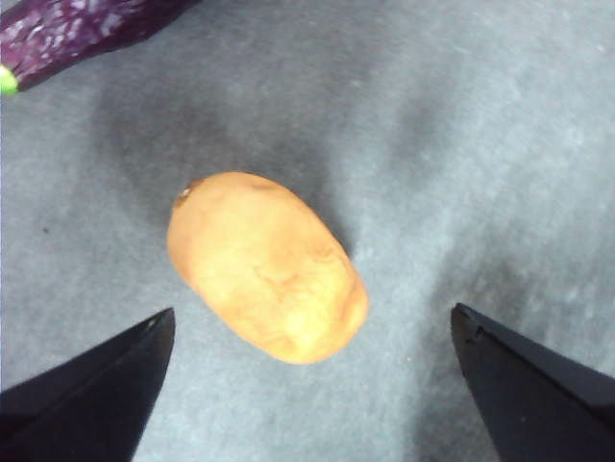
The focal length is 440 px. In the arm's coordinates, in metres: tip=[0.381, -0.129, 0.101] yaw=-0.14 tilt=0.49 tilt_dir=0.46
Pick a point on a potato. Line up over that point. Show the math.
Potato: at (265, 267)
Going straight down, the gripper lands at: (281, 297)
Gap right in the picture ≈ -0.006 m
Gap up in the picture ≈ 0.011 m
Picture right, in the arm's axes = (cos(yaw), sin(yaw)) = (cos(-0.14), sin(-0.14)) = (0.990, -0.140)
Picture up, in the arm's axes = (-sin(yaw), cos(yaw)) = (0.140, 0.990)
Move = gap right × picture right + gap up × picture up = -0.006 × (0.990, -0.140) + 0.011 × (0.140, 0.990) = (-0.004, 0.012) m
Goal = tip + move = (0.381, -0.129) + (-0.004, 0.012) = (0.377, -0.117) m
Length of the move = √((-0.004)² + 0.012²) = 0.013 m
Already lined up (within 0.02 m)? 0.013 < 0.02, so yes
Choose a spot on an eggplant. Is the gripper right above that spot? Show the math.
Eggplant: at (76, 34)
Going straight down, the gripper lands at: (281, 297)
Gap right in the picture ≈ -0.065 m
Gap up in the picture ≈ 0.093 m
Picture right, in the arm's axes = (cos(yaw), sin(yaw)) = (cos(-0.14), sin(-0.14)) = (0.990, -0.140)
Picture up, in the arm's axes = (-sin(yaw), cos(yaw)) = (0.140, 0.990)
Move = gap right × picture right + gap up × picture up = -0.065 × (0.990, -0.140) + 0.093 × (0.140, 0.990) = (-0.051, 0.101) m
Goal = tip + move = (0.381, -0.129) + (-0.051, 0.101) = (0.330, -0.028) m
Length of the move = √((-0.051)² + 0.101²) = 0.113 m
Lined up (within 0.02 m)? 0.113 ≥ 0.02, so no
